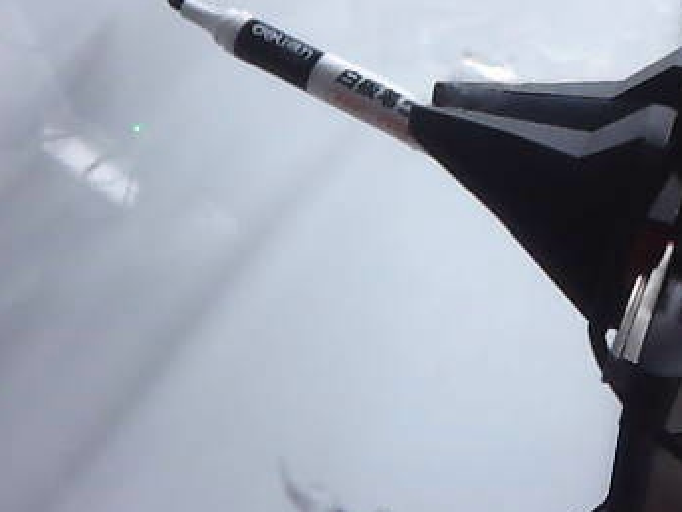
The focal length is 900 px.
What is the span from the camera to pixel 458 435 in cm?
55.3

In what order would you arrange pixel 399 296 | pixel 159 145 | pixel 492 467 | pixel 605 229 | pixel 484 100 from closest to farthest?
pixel 605 229 < pixel 484 100 < pixel 159 145 < pixel 399 296 < pixel 492 467

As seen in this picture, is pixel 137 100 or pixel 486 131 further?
pixel 137 100

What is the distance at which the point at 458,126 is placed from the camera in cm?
25.9

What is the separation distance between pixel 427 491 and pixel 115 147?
1.026ft

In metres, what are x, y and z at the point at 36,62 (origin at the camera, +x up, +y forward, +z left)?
(0.064, 0.308, 0.100)

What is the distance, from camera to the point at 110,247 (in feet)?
1.159

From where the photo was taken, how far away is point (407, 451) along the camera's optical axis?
1.723ft

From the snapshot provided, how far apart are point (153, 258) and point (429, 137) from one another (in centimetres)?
14.7

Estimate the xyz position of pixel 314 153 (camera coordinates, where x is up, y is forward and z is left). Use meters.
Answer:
(0.045, 0.396, 0.012)

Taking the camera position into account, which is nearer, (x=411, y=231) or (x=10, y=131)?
(x=10, y=131)

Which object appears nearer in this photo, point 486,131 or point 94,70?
point 486,131

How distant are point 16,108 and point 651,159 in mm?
207

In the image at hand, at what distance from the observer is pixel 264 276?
0.406 meters

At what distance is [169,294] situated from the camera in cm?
37.8

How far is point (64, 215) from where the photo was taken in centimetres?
33.6

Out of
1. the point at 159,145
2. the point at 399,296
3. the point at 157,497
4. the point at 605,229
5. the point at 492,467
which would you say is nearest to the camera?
the point at 605,229

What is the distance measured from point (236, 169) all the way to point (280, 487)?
17.7 cm

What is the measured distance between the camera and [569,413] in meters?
0.633

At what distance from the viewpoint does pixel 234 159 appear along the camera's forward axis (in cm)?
37.1

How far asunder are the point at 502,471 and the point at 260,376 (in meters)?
0.242

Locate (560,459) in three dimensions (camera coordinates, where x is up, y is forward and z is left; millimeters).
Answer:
(-147, 649, -158)
